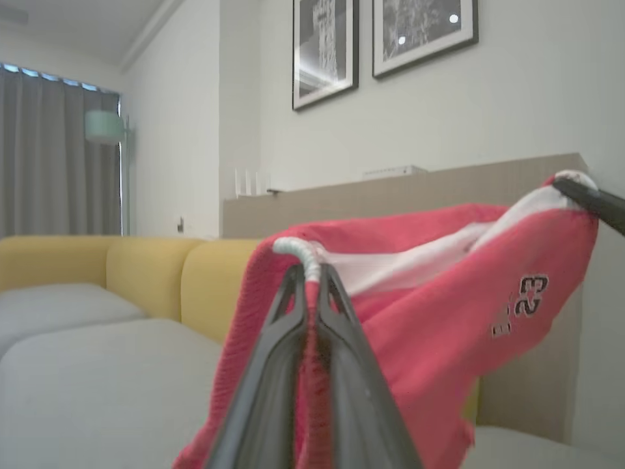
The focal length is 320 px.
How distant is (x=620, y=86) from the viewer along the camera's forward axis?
33.62 inches

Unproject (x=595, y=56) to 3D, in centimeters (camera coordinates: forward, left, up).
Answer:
(89.5, -80.7, 50.8)

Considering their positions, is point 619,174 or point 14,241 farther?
point 14,241

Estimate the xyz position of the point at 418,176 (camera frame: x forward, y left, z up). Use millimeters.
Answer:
(968, -317, 175)

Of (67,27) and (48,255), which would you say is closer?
(48,255)

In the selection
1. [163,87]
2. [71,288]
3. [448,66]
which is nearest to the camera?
[448,66]

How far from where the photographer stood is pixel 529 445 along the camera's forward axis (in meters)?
0.502

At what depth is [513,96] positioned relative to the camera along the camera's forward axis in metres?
1.040

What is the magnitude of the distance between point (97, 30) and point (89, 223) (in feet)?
5.441

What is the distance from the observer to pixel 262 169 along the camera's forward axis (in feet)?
6.416

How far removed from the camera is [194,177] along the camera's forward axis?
1983mm

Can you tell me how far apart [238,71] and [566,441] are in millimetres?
2114

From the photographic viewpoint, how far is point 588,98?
2.967ft

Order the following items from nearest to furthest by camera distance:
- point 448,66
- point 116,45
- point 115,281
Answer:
point 448,66 → point 115,281 → point 116,45

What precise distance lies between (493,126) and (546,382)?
0.800 meters

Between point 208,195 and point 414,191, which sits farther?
point 208,195

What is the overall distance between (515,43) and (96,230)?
338.4cm

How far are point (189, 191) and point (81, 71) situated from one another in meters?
2.024

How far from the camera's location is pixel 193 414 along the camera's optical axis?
1.869 feet

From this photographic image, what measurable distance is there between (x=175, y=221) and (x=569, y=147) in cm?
212.3

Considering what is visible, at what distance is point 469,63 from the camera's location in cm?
113.8

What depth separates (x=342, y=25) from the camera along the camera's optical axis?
1.493 m

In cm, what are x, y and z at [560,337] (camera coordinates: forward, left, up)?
(70.8, -56.9, -23.6)
